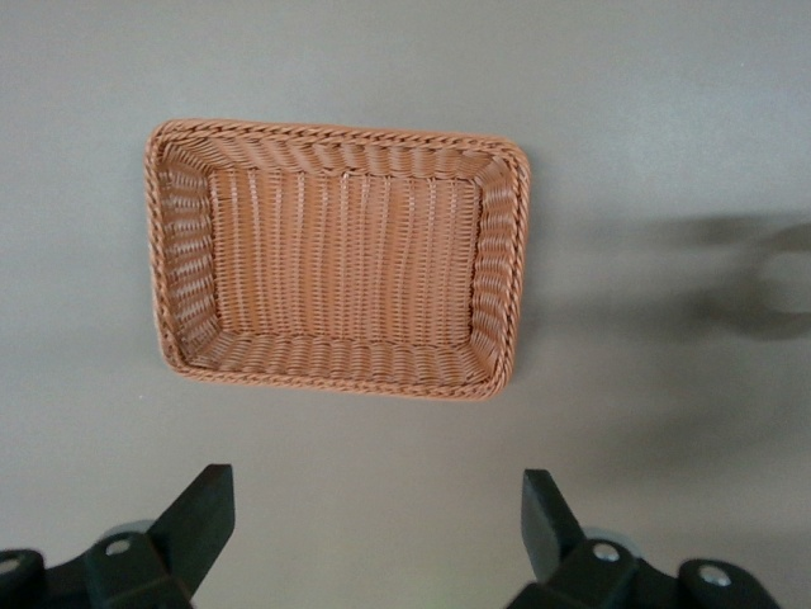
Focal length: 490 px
How far is the basket located at [342, 259] from where the fingertips are (cm)? 36.8 cm
